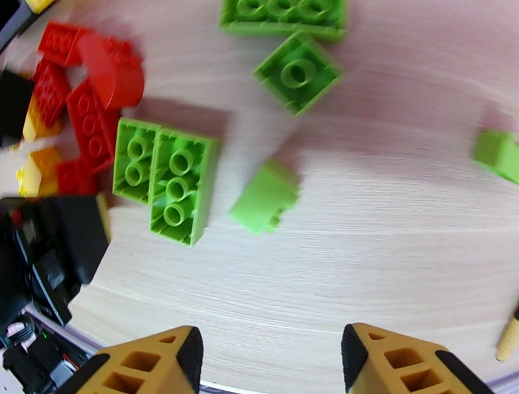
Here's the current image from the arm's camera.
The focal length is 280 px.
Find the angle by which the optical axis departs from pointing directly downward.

Around 20°.

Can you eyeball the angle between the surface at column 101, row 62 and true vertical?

Around 89°.

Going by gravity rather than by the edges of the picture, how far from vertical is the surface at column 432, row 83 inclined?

Around 90°.

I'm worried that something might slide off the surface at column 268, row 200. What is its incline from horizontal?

Around 1°.

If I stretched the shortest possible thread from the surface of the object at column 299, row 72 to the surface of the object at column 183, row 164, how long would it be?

Around 38 mm.

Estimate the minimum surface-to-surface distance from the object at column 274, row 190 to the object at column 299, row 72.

Around 27 mm.

